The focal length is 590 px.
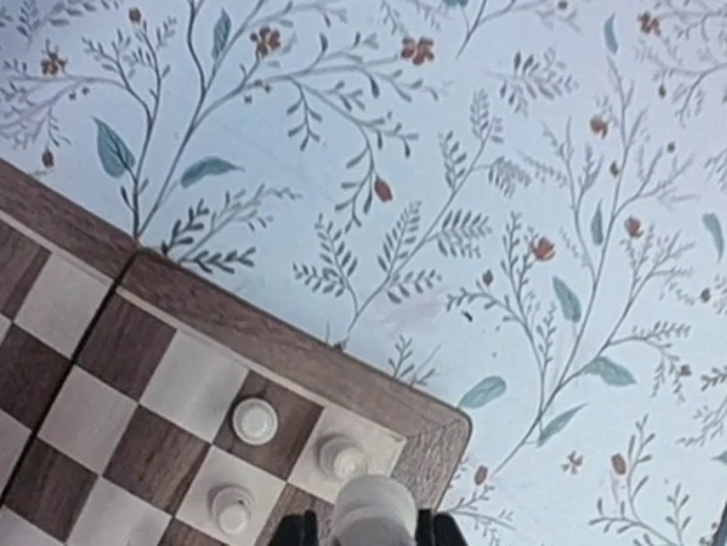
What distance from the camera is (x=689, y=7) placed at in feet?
1.09

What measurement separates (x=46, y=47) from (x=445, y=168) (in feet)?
0.67

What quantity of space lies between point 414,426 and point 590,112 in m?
0.19

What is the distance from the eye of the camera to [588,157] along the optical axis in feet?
0.94

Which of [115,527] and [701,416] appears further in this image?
[701,416]

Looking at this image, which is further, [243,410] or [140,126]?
[140,126]

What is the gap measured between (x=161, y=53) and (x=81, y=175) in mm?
70

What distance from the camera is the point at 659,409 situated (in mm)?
262

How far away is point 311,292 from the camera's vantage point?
0.25 meters

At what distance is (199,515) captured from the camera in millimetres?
194

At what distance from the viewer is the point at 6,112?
23.8cm

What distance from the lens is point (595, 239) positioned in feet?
0.90

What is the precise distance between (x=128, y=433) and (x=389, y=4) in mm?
237

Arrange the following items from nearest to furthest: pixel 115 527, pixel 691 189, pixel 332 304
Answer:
pixel 115 527, pixel 332 304, pixel 691 189

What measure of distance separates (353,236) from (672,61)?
0.23 metres

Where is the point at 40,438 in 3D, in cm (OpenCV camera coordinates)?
(-11.6, 6.1, 18.9)

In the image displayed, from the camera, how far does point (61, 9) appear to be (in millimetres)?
254

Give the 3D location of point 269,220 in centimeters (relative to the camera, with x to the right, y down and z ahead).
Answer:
(-4.0, -2.2, 24.9)

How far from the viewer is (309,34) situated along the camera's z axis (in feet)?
0.90

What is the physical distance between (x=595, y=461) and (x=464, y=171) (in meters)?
0.15

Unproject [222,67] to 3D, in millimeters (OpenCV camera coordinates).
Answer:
(-66, -96, 262)

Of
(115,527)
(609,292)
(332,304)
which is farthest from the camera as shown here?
(609,292)

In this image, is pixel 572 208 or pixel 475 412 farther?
pixel 572 208
